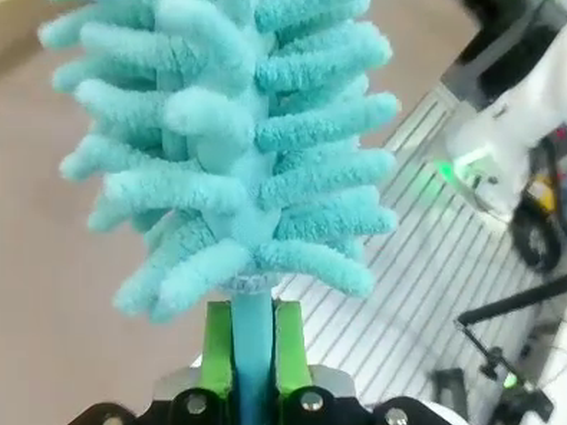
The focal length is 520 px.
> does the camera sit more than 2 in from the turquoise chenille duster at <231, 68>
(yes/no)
Yes
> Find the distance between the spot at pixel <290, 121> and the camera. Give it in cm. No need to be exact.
I'd estimate 11 cm.
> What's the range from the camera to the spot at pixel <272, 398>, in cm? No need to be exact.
Approximately 12 cm.
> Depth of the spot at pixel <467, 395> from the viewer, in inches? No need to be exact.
The spot at pixel <467, 395> sits about 32 in away.
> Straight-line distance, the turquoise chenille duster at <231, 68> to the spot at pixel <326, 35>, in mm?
I'd say 23 mm.
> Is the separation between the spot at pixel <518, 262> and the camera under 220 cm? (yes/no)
Yes
